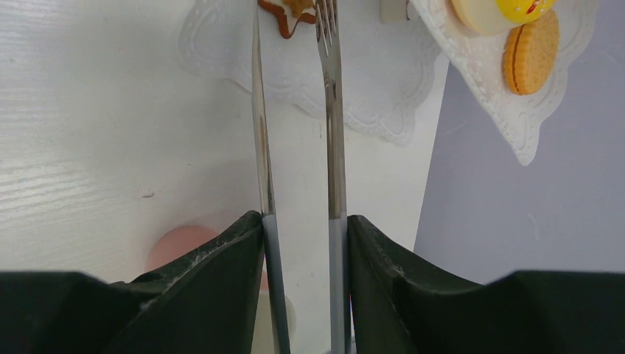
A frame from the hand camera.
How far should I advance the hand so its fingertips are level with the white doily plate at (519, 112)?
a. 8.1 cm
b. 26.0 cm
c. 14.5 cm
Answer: a
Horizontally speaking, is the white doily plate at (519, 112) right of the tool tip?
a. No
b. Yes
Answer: b
